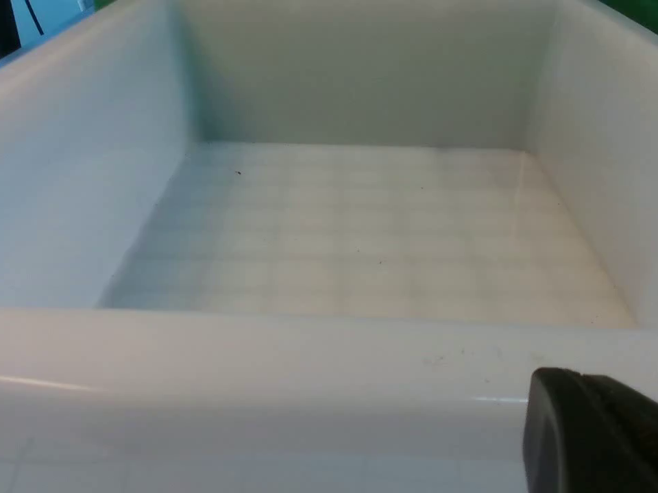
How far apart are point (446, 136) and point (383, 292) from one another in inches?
10.17

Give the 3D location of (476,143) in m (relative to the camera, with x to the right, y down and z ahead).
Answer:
(0.145, -0.102, 0.607)

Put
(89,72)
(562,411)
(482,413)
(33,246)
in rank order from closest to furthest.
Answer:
(562,411), (482,413), (33,246), (89,72)

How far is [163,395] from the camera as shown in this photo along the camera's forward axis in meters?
0.129

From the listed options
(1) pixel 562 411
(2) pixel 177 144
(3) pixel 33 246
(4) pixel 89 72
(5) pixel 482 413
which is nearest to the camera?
(1) pixel 562 411

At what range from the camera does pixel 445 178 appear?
0.550m

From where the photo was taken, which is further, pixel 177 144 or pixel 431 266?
pixel 177 144

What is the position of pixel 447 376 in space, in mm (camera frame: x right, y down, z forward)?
(25, 27, 128)

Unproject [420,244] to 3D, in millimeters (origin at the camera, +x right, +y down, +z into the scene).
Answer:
(68, -2, 455)

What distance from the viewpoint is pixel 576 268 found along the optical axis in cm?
43.1

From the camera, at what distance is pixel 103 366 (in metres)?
0.133

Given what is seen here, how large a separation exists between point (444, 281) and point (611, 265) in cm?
11.7

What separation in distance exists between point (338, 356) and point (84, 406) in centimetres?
5.4

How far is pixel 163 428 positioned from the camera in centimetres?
13.3

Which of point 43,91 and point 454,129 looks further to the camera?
point 454,129

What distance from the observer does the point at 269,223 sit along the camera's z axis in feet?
1.567

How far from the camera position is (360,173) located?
55.6 centimetres

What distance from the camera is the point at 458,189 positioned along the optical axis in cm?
53.2

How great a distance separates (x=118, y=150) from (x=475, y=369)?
1.176ft

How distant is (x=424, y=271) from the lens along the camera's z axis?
1.388 feet

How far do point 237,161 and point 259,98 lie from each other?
0.221ft

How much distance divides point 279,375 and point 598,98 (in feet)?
1.379

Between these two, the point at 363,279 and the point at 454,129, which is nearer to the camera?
the point at 363,279
